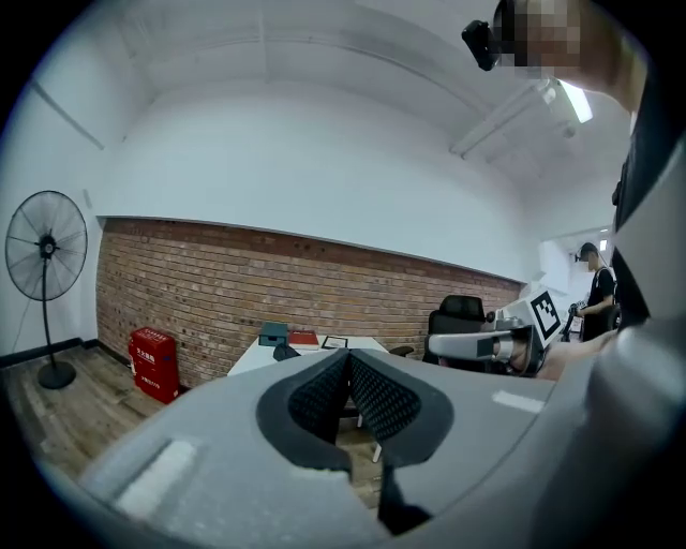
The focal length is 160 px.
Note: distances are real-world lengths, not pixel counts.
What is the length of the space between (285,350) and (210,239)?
3.258ft

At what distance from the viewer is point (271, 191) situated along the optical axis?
0.974 m

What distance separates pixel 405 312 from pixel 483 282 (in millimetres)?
1205

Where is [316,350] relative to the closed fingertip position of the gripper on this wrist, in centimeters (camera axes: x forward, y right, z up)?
(73.5, -16.6, -37.7)

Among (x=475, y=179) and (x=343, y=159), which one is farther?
(x=475, y=179)

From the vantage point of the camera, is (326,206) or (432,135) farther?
(432,135)

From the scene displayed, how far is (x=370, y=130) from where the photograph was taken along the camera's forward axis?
1180mm

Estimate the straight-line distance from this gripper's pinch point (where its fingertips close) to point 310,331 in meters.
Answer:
1.059

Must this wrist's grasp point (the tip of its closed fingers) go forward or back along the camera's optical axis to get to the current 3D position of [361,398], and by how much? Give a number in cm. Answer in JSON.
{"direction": "back", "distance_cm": 2.3}

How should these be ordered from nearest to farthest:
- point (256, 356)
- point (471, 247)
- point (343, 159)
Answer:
1. point (256, 356)
2. point (343, 159)
3. point (471, 247)

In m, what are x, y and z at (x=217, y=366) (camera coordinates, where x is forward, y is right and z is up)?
(0.939, -0.973, -0.709)

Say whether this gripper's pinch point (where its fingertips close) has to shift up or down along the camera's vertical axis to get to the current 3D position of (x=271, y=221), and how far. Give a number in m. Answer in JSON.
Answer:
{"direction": "up", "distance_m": 0.389}

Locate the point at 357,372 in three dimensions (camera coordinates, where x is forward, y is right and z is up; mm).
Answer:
(95, 8, -65)

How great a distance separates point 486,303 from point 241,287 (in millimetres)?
2532

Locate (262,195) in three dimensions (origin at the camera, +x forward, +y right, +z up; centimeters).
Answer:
(95.8, -55.8, 52.1)

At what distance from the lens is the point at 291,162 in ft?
3.313

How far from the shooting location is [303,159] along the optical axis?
1032mm

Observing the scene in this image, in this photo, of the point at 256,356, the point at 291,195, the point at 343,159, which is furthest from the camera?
the point at 343,159

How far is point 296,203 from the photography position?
101.1 centimetres

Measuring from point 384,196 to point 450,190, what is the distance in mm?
814

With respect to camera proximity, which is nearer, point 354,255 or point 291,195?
point 291,195

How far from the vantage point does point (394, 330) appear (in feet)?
4.196

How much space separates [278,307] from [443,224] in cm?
152.7

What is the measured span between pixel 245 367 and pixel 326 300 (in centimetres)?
69.7

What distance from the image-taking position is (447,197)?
1330mm

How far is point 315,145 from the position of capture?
1058mm

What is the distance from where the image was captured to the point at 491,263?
4.724ft
